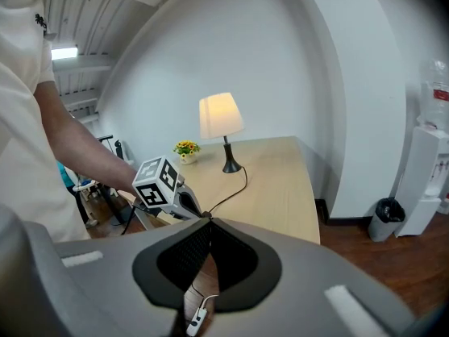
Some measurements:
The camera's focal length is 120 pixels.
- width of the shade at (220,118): 0.156 m
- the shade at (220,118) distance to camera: 0.455 m
